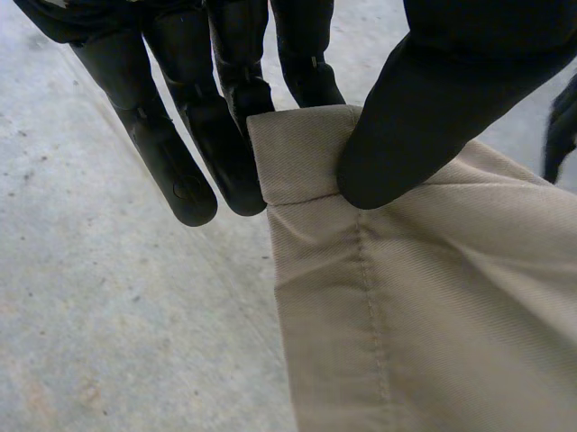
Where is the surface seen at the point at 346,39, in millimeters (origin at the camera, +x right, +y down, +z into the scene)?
(149, -470, 916)

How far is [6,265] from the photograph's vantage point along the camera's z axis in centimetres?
53.4

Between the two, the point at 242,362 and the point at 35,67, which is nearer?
the point at 242,362

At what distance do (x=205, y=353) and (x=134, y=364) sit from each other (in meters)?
0.102

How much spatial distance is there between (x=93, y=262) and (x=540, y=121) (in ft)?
3.702

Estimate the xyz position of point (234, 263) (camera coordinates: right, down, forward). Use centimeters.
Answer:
(-9.5, 7.7, 61.6)

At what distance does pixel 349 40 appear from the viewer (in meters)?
0.916

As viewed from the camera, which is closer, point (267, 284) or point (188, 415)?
point (188, 415)

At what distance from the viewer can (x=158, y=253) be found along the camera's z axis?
1.944 feet

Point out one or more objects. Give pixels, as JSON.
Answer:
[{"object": "trousers", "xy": [424, 298]}]

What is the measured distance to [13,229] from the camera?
55.7 cm

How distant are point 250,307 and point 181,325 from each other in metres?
0.112

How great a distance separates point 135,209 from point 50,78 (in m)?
0.329

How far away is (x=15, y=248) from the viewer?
21.52 inches

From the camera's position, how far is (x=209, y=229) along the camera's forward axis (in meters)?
0.629

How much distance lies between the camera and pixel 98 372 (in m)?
0.506

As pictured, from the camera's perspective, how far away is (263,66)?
2.681 feet
